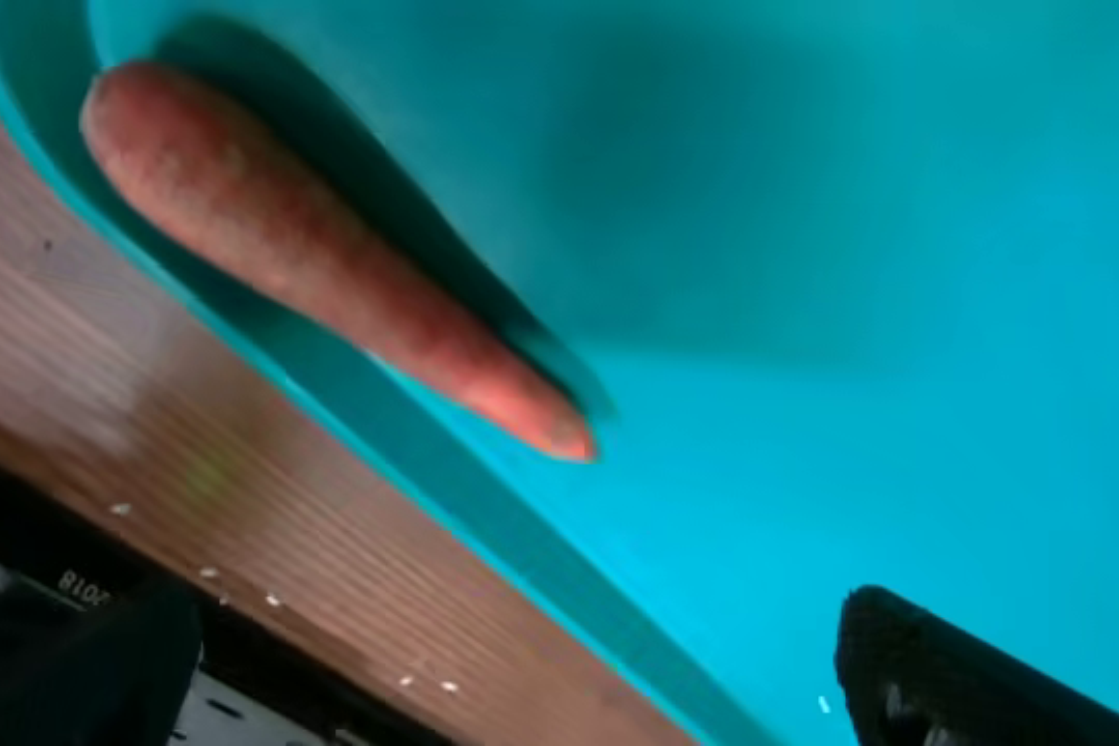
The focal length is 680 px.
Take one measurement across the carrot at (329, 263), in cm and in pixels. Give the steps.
Real size: about 12.7 cm
Opposite edges: (94, 87), (589, 459)
Apparent size = sqrt((589 - 94)^2 + (459 - 87)^2) = 619 px
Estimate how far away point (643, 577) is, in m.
0.214
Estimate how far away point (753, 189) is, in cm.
13.3
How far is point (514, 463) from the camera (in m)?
0.188
